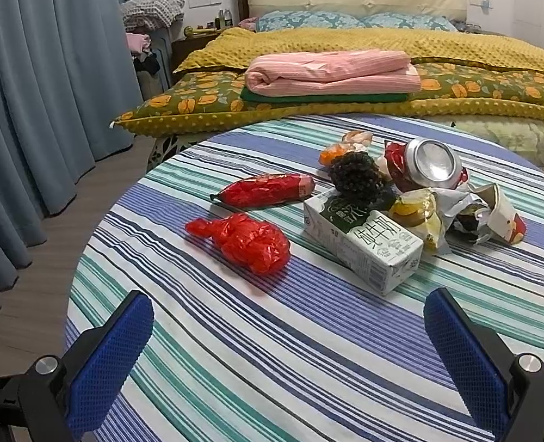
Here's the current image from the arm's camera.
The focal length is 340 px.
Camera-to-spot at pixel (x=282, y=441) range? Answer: 18.5 cm
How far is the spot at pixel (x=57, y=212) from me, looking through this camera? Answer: 129.1 cm
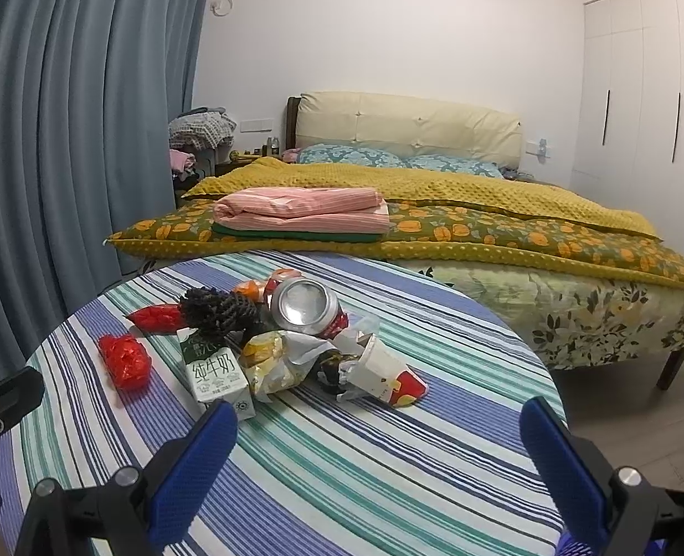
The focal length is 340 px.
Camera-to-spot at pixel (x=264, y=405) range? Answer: 29.2 cm
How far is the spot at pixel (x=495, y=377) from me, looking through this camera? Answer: 33.1 cm
